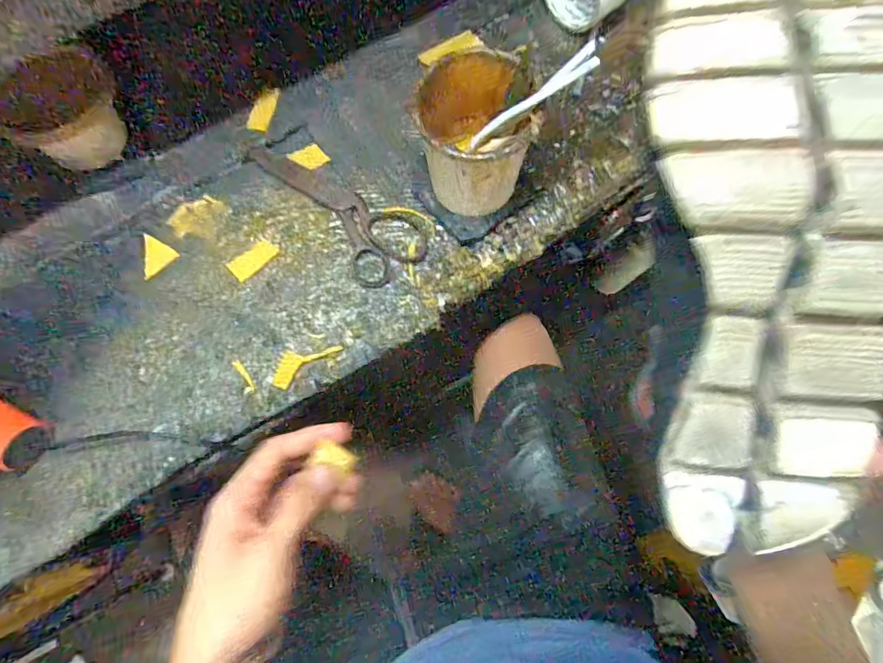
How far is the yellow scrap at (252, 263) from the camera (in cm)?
43.7
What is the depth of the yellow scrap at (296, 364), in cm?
41.2
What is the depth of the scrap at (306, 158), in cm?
45.6
